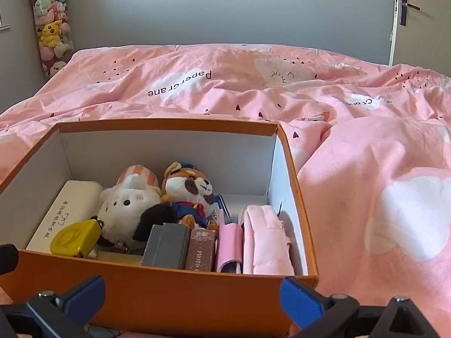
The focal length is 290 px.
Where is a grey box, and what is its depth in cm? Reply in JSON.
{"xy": [166, 247], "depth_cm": 24.2}
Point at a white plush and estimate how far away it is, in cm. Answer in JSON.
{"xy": [126, 209], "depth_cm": 29.3}
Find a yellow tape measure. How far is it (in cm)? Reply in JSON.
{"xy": [73, 240], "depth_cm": 27.4}
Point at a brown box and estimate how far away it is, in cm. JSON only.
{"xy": [200, 255], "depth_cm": 25.4}
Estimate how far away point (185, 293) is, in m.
0.193
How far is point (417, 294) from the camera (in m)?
0.215
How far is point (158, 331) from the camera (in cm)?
24.4
